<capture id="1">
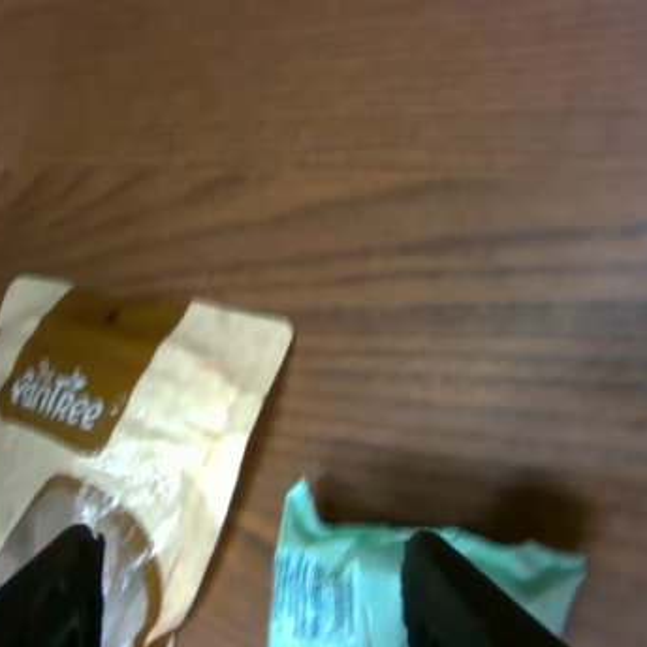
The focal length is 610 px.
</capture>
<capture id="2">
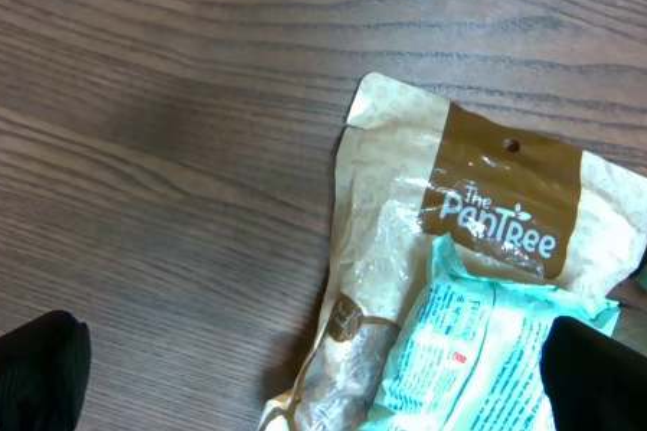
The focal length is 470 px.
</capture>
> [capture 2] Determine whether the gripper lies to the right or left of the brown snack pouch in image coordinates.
left
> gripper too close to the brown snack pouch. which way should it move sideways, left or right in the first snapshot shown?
right
